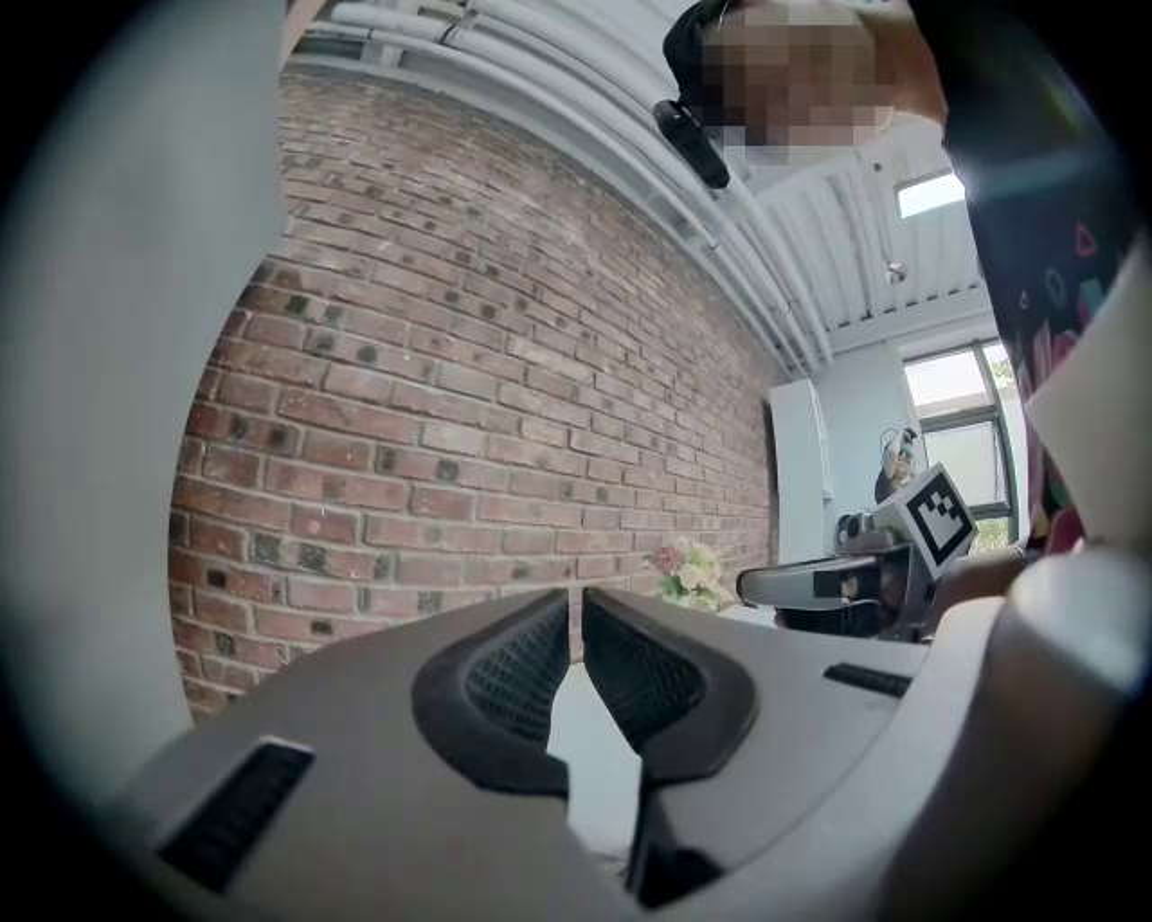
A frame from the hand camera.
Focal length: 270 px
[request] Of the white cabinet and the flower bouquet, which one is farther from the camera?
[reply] The white cabinet.
